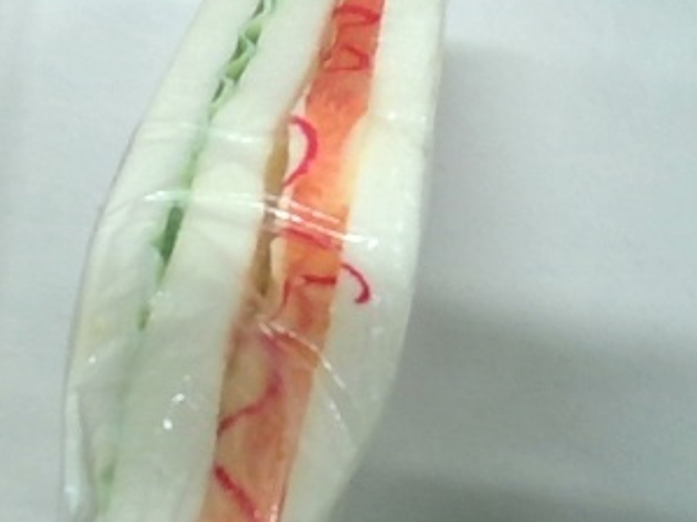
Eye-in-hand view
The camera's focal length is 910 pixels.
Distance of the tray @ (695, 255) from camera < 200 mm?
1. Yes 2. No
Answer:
2
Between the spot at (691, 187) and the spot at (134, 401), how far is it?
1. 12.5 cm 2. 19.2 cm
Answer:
2
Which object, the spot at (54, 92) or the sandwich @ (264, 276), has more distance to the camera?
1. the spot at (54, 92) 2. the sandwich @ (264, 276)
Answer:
1
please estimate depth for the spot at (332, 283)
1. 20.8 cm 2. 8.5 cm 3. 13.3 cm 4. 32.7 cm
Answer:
3
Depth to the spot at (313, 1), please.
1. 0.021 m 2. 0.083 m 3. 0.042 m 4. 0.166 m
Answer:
4
